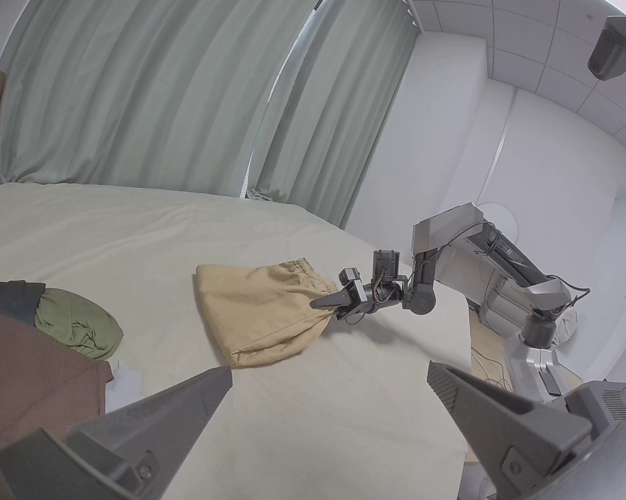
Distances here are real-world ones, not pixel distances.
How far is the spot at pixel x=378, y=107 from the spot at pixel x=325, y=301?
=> Estimated: 2.24 metres.
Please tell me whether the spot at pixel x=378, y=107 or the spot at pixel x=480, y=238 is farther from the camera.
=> I'd go with the spot at pixel x=378, y=107.
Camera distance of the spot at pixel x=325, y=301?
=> Depth: 0.37 metres.
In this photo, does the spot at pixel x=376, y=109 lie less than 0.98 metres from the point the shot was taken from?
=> no
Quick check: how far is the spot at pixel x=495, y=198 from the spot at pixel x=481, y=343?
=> About 1.73 metres apart.
